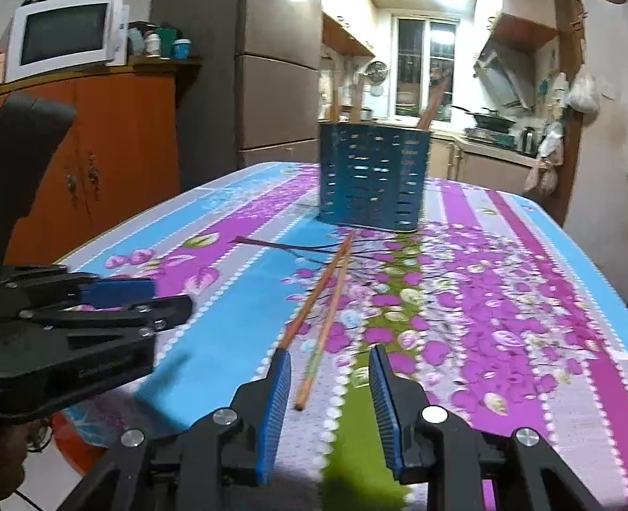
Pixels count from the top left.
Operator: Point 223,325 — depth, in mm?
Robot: 240 mm
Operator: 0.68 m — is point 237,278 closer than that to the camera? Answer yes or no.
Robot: Yes
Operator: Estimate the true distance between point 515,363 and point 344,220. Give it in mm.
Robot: 294 mm
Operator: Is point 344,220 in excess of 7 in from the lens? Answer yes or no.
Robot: Yes
